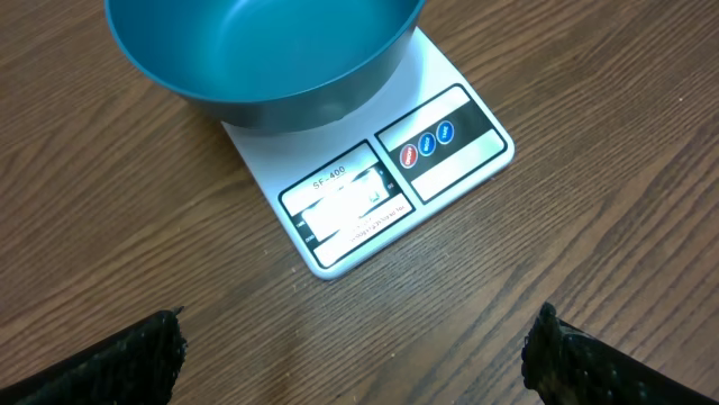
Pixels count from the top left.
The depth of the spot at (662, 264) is 8.6 inches.
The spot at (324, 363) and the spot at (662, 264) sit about 8.4 inches from each other.
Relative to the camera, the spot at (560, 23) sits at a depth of 10.9 inches.
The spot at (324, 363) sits 8.5 inches from the camera.
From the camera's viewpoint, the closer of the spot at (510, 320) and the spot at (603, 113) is the spot at (510, 320).
